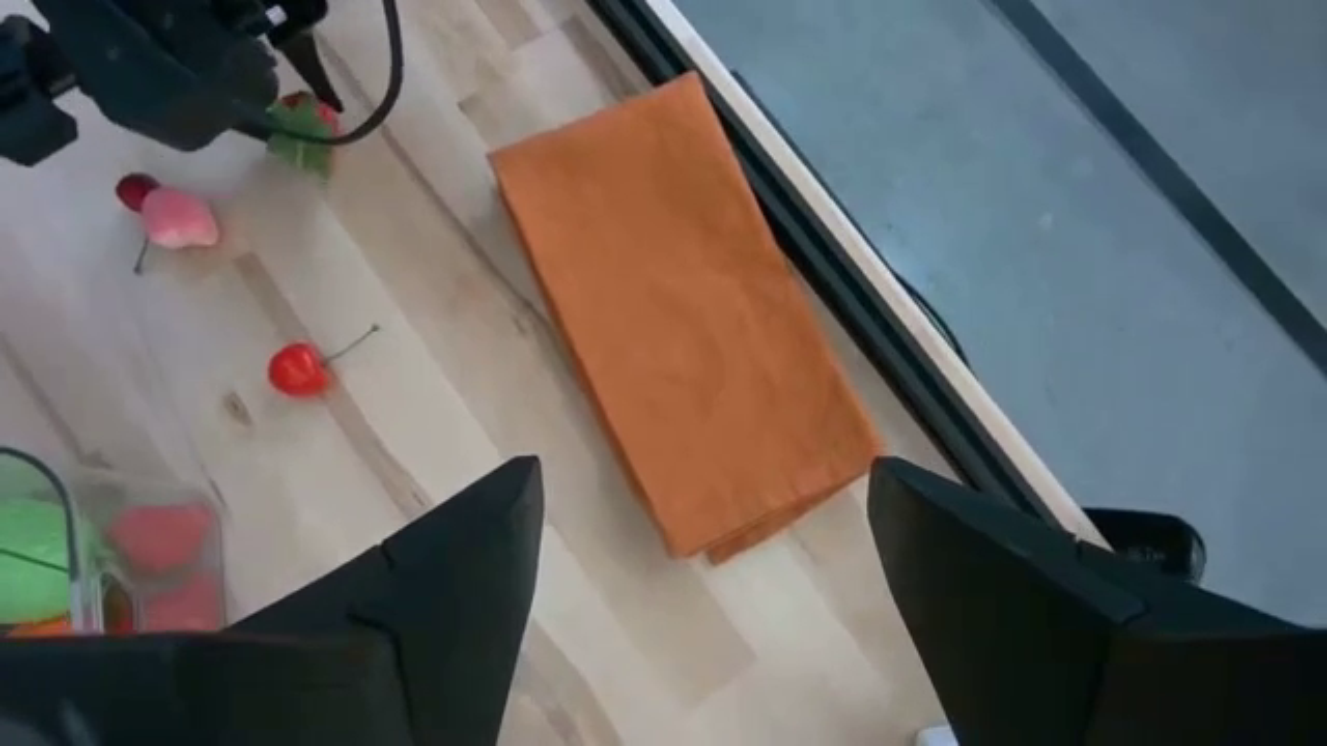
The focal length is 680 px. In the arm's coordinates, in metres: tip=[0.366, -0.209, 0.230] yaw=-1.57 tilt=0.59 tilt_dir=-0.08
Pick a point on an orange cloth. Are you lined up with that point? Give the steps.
Orange cloth: pixel (712, 374)
Where the gripper would land: (660, 514)
Gap right in the image ~ 0.026 m
Gap up in the image ~ 0.070 m
Image right, in the arm's axes = (cos(yaw), sin(yaw)) = (cos(-1.57), sin(-1.57)) = (0.001, -1.000)
Image up, in the arm's axes = (-sin(yaw), cos(yaw)) = (1.000, 0.001)
Move = gap right * image right + gap up * image up = 0.026 * (0.001, -1.000) + 0.070 * (1.000, 0.001) = (0.070, -0.026) m
New position = tip + move = (0.366, -0.209) + (0.070, -0.026) = (0.436, -0.235) m
Distance to move = sqrt(0.070**2 + (-0.026)**2) = 0.075 m
Lined up (within 0.02 m)? 0.075 >= 0.02, so no
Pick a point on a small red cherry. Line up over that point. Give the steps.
Small red cherry: pixel (135, 185)
Where the gripper would land: (660, 514)
Gap right in the image ~ -0.263 m
Gap up in the image ~ 0.157 m
Image right, in the arm's axes = (cos(yaw), sin(yaw)) = (cos(-1.57), sin(-1.57)) = (0.001, -1.000)
Image up, in the arm's axes = (-sin(yaw), cos(yaw)) = (1.000, 0.001)
Move = gap right * image right + gap up * image up = -0.263 * (0.001, -1.000) + 0.157 * (1.000, 0.001) = (0.157, 0.263) m
New position = tip + move = (0.366, -0.209) + (0.157, 0.263) = (0.523, 0.054) m
Distance to move = sqrt(0.157**2 + 0.263**2) = 0.306 m
Lined up to begin with (within 0.02 m)? 0.306 >= 0.02, so no
